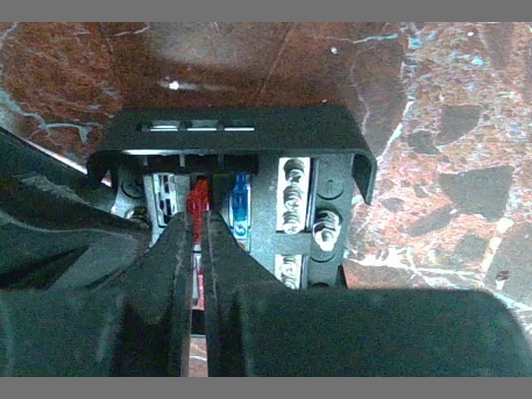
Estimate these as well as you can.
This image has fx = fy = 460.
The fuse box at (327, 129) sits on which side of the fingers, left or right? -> right
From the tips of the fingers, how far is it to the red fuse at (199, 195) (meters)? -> 0.009
